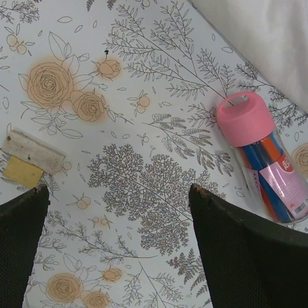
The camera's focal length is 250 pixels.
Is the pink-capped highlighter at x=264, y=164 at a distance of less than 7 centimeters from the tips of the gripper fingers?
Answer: No.
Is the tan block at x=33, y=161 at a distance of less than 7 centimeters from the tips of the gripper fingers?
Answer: No.
